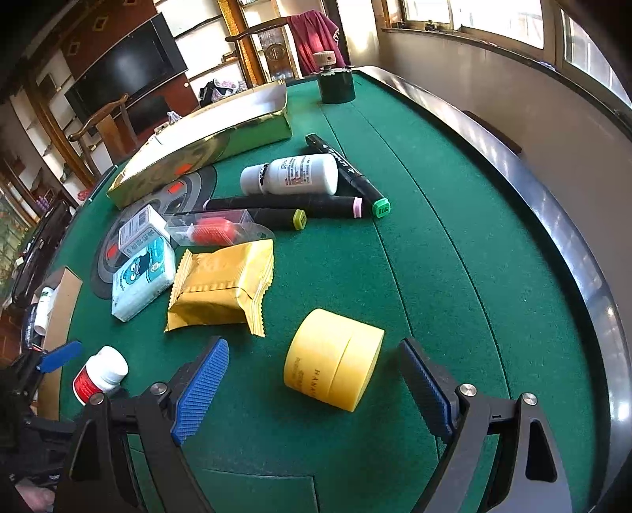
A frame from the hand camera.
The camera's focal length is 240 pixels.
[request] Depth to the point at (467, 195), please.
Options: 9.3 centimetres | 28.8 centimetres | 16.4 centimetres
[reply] 16.4 centimetres
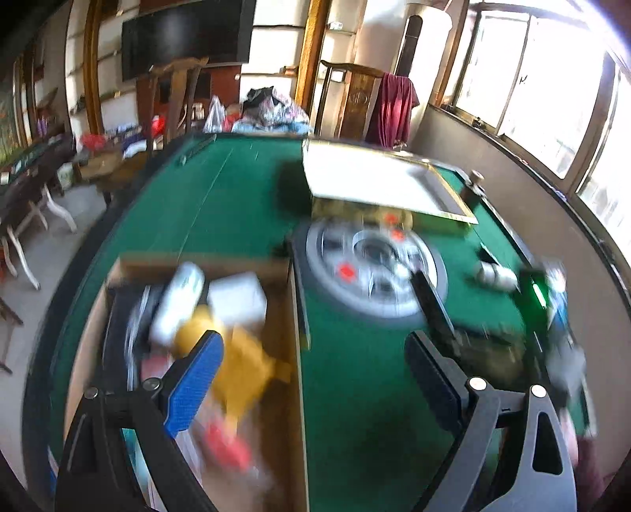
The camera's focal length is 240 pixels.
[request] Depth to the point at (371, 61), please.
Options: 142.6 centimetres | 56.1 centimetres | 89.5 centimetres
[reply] 142.6 centimetres
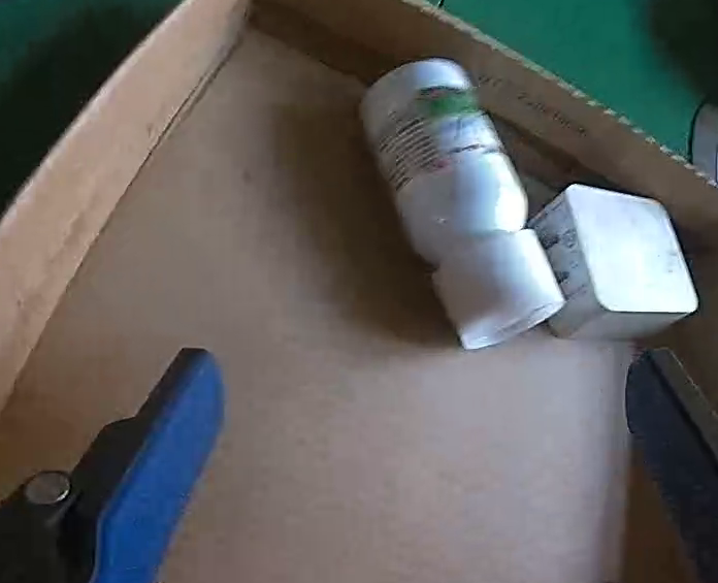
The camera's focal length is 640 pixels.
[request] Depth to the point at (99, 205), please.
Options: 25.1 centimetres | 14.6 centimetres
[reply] 14.6 centimetres
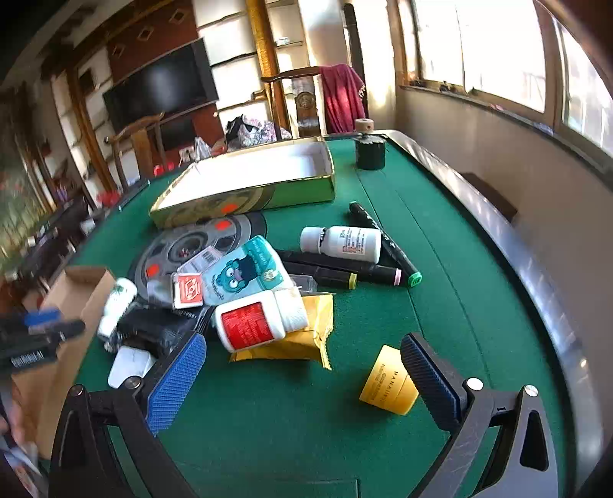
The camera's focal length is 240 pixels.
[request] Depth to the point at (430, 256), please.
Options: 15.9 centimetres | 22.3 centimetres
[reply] 22.3 centimetres
